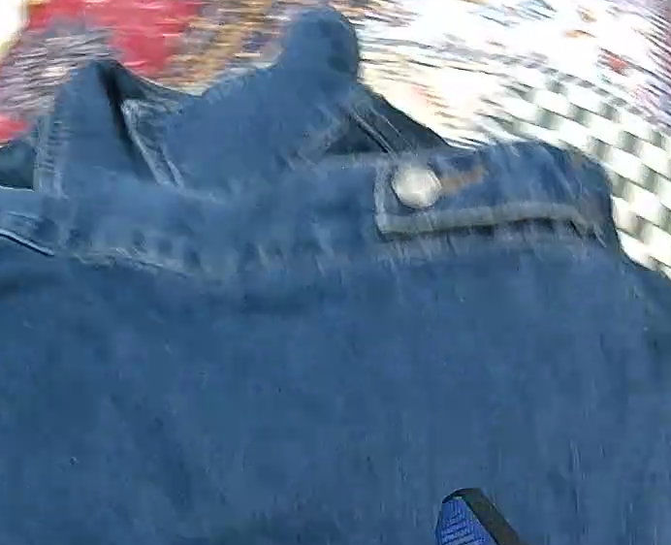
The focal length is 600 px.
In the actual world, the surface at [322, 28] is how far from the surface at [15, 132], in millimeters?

Approximately 280 millimeters.

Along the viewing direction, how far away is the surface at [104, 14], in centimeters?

Maybe 44.6 centimeters.

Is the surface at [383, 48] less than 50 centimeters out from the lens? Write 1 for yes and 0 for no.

1

